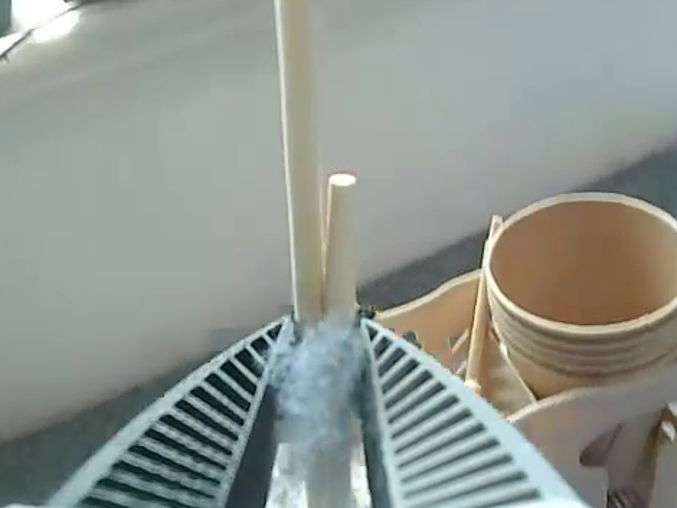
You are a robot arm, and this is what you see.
1. The spot at (656,495) and the basket at (585,425): which one is nearer to the camera?
1) the spot at (656,495)
2) the basket at (585,425)
2) the basket at (585,425)
2. Depth estimate for the spot at (18,484), please.
1) 47cm
2) 27cm
1) 47cm
3. i need the depth for the spot at (215,412)
1) 17cm
2) 41cm
3) 11cm
4) 26cm
3) 11cm
4. i need the depth for the spot at (599,148)
1) 59cm
2) 16cm
3) 8cm
4) 31cm
1) 59cm
5. Which is nearest the camera out of the spot at (517,472) and the spot at (523,196)?
1) the spot at (517,472)
2) the spot at (523,196)
1) the spot at (517,472)
6. depth of the spot at (598,348)
1) 5cm
2) 8cm
3) 13cm
4) 23cm
4) 23cm
7. how far is the spot at (598,348) from the basket at (585,425) in real life
1) 14cm
2) 4cm
3) 7cm
2) 4cm
